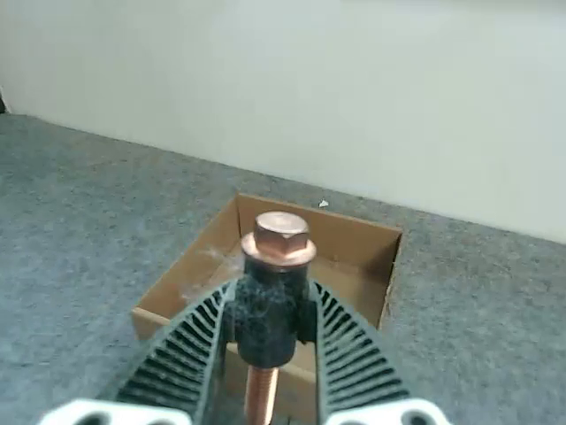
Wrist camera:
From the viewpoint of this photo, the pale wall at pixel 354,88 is 0.394 m away.
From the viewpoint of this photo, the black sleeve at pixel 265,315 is 0.108 m away.
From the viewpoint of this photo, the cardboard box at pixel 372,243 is 0.340 m away.
